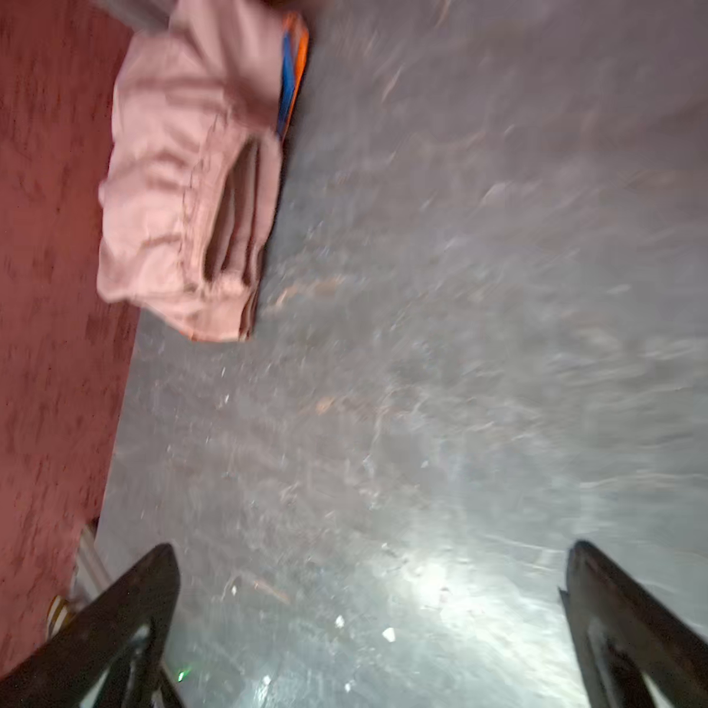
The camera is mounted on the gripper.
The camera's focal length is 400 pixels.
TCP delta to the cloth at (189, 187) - Left by 15.7 cm, up by 4.3 cm and forward by 32.7 cm
